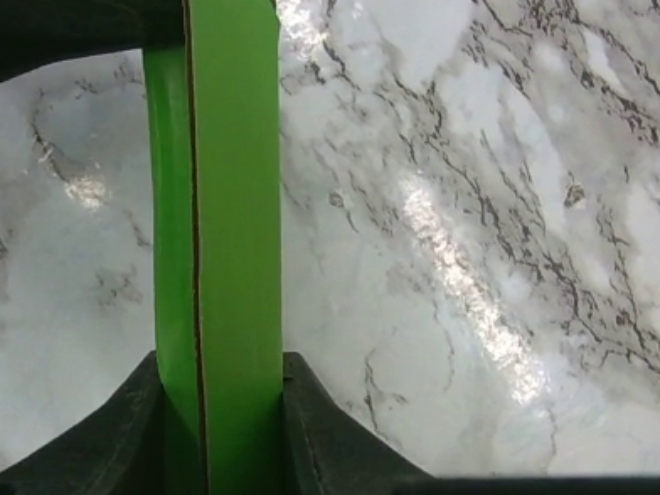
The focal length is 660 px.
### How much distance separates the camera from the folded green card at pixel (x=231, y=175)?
11.1 cm

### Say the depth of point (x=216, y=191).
11.0 cm

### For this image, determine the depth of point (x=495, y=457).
21.7 cm

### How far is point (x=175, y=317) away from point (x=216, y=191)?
2.3 cm

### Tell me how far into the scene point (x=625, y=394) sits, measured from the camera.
21.6 cm

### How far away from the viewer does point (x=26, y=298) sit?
20.0 cm

